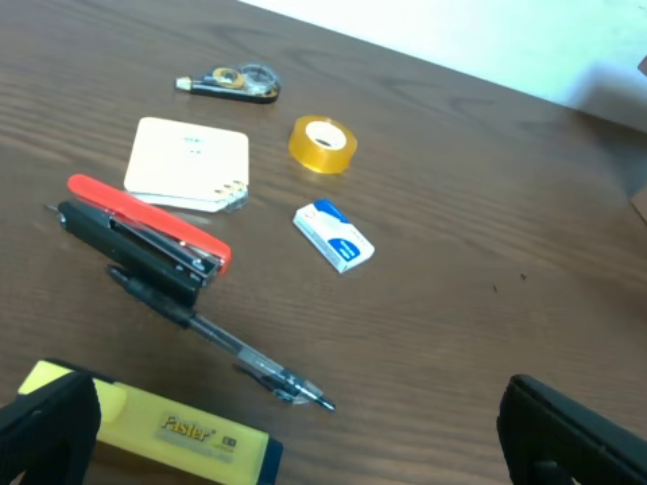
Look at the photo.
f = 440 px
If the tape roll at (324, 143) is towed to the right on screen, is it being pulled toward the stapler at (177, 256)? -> no
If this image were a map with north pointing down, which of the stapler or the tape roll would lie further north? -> the stapler
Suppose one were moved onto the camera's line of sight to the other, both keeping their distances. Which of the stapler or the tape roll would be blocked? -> the tape roll
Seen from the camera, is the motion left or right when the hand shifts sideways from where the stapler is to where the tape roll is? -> right
